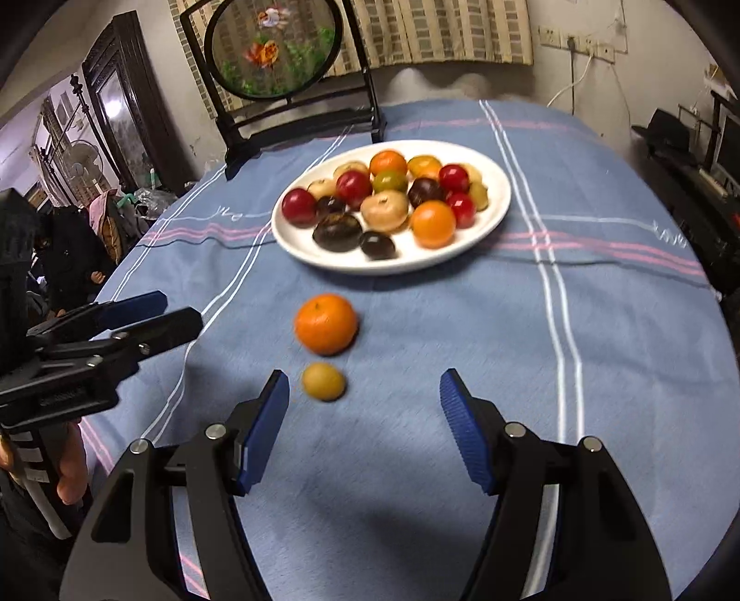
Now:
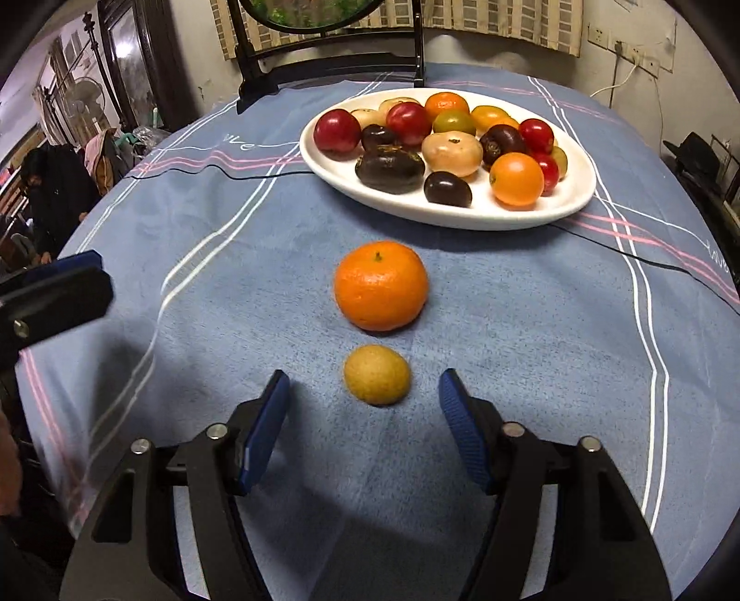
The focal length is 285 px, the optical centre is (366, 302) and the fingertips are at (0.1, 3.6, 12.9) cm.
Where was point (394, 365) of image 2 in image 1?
[328, 373]
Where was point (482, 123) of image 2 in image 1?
[416, 173]
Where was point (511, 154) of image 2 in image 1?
[426, 203]
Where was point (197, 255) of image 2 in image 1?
[207, 314]
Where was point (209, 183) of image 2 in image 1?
[210, 254]
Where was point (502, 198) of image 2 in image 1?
[421, 241]
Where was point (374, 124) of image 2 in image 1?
[326, 195]
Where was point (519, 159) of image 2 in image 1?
[431, 207]
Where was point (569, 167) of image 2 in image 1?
[489, 196]
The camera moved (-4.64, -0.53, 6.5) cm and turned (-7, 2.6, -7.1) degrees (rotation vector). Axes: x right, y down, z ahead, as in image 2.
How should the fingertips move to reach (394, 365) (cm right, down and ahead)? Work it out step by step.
In image 1: (328, 373)
Lens distortion: small
Without the rotation = (328, 373) rotated by (7, -2.6, 7.1) degrees = (309, 332)
Disparity in x = 309 - 394 = -85 px
Pixels from centre = 309 - 366 = -57 px
Depth = (focal length * move right - pixels from centre * move ahead) / disparity = (285 * (-4.64) - (-57) * 6.5) / (-85) = (-1322.4 - (-370.5)) / (-85) = -951.9 / (-85) = 11.2 cm
Right of the camera = (x - centre x) * depth / focal length = (394 - 366) * 11.2 / 285 = 1.1 cm
Down from the camera = (y - centre y) * depth / focal length = (365 - 302) * 11.2 / 285 = 2.5 cm
Offset = (right, down, depth) - fingertips = (1.1, 2.5, 11.2) - (0.1, 3.6, 12.9) = (1.0, -1.1, -1.7) cm
Between the fingers? maybe
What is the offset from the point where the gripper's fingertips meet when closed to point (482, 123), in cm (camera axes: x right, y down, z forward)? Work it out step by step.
In image 1: (416, 173)
Lens distortion: too large to triangulate
Depth ≈ 21.1 cm
Right of the camera ≈ 10.8 cm
Down from the camera ≈ -16.6 cm
Offset = (right, down, depth) - fingertips = (10.8, -16.6, 21.1) - (0.1, 3.6, 12.9) = (10.7, -20.2, 8.2) cm
Between the fingers? no
